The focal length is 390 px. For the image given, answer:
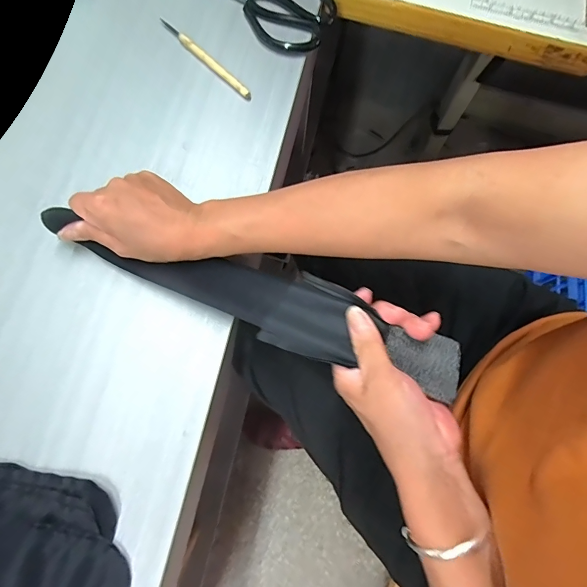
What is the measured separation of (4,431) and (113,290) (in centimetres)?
14.8

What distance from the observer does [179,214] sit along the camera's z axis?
0.33 meters

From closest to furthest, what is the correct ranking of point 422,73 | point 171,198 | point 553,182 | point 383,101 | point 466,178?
point 553,182
point 466,178
point 171,198
point 422,73
point 383,101

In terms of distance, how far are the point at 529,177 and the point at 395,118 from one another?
47.28 inches

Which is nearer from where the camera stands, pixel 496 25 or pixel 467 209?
pixel 467 209

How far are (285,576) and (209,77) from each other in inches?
42.33

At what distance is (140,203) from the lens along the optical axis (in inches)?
12.86

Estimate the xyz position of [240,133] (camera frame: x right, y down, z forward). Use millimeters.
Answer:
(-57, -174, 424)

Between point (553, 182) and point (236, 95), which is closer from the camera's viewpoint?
point (553, 182)

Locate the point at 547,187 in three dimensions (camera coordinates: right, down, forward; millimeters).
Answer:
(147, -61, 224)

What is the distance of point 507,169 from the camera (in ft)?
0.80

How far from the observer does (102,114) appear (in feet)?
1.38

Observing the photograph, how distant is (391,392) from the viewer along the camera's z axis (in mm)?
272

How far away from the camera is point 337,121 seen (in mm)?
1338

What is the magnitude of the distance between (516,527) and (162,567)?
0.27 m

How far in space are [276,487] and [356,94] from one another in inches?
48.20

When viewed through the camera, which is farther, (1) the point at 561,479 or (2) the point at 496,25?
(2) the point at 496,25

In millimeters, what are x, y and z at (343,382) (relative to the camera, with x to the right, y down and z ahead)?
(39, 71, 307)

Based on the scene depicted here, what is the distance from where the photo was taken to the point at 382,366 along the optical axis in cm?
28.6

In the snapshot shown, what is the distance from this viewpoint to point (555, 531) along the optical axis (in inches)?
8.67

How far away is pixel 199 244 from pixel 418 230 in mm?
180

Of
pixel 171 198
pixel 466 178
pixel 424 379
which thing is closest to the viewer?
pixel 466 178

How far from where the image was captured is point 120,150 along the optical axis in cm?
41.1
